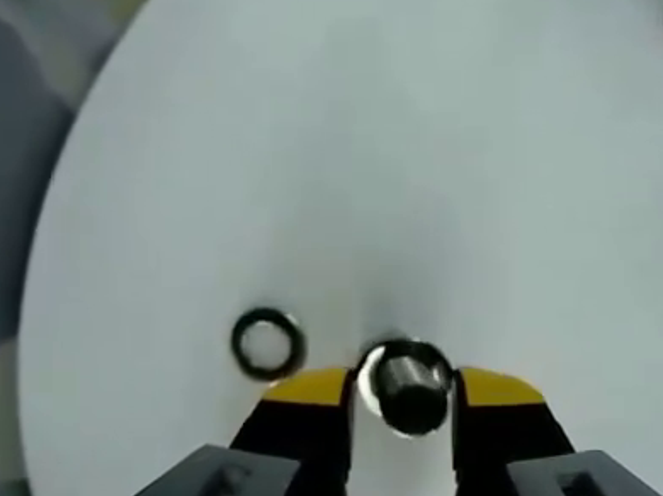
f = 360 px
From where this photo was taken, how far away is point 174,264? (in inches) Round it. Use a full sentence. From where the picture was taken, point 174,264 is about 7 inches away.
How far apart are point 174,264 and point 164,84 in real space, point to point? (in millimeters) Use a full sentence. Measured in 3D, the distance from point 174,264 to point 164,84 is 106 millimeters.
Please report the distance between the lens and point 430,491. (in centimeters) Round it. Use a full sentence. From where the picture was taken, point 430,491 is about 14 centimeters away.
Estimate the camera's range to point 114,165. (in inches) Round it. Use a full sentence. Looking through the camera, point 114,165 is about 7 inches away.
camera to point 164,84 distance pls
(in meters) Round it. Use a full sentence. From the lens, point 164,84 is about 0.18 meters away.
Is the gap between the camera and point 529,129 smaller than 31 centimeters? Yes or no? yes
